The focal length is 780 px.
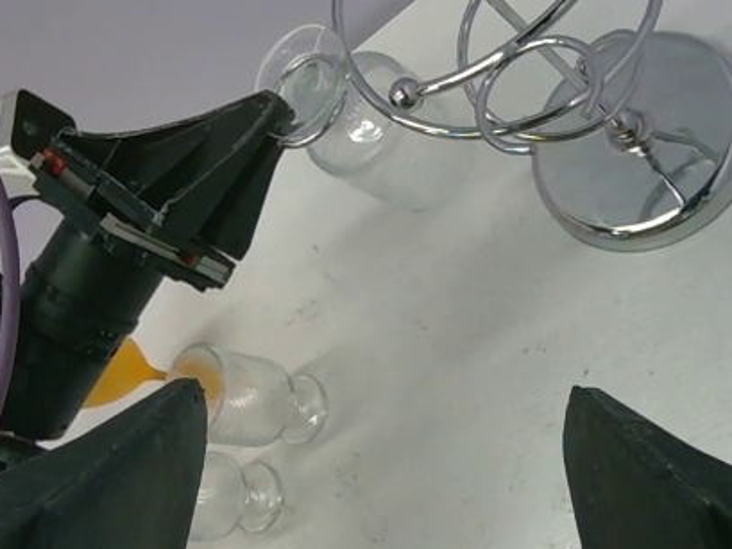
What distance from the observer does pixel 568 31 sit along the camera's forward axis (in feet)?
1.884

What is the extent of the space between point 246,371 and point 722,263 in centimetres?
32.6

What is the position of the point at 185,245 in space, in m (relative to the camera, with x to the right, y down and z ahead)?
(-0.087, -0.014, 0.380)

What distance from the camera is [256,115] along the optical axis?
14.77 inches

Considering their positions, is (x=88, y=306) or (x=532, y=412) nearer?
(x=88, y=306)

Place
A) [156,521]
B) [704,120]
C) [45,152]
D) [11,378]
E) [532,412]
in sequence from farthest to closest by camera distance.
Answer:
[532,412] → [704,120] → [45,152] → [11,378] → [156,521]

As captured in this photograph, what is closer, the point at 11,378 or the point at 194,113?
the point at 11,378

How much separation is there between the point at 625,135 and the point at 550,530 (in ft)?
0.849

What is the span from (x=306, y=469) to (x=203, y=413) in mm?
488

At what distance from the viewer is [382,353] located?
0.604 meters

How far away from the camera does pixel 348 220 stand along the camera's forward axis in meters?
0.661

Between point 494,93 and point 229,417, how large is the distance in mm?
313

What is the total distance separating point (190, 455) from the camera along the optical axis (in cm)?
13.9

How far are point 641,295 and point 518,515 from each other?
0.538 feet

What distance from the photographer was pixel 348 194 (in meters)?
0.669

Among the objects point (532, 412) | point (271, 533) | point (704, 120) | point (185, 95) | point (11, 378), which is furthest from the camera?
point (185, 95)

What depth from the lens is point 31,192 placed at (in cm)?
41.0

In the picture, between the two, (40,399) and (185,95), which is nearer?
(40,399)

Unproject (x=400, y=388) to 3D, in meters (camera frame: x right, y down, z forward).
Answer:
(0.026, 0.087, 0.584)

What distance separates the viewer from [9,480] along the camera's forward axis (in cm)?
9.3

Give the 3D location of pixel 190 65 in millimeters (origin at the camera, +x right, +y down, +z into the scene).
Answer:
(-152, -182, 689)

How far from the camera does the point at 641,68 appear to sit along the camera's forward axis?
0.518 m

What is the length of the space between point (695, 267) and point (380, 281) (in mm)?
244
